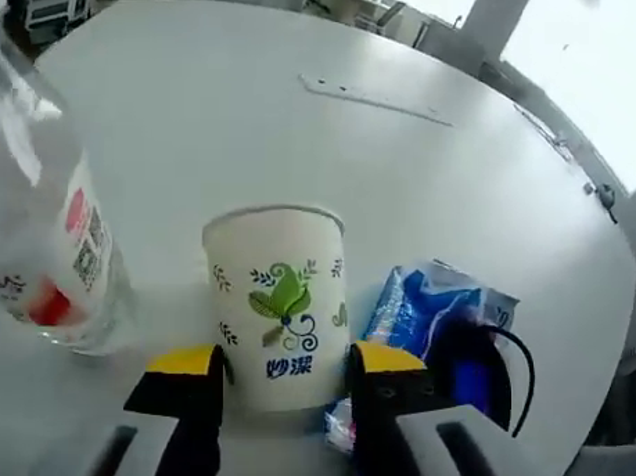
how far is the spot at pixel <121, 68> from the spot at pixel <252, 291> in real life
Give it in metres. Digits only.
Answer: 0.379
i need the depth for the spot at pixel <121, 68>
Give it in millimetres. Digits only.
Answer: 273
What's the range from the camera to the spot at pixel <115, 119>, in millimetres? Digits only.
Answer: 218
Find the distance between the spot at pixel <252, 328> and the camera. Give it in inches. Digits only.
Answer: 3.9
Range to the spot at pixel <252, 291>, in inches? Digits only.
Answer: 4.0
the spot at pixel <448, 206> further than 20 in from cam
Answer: no
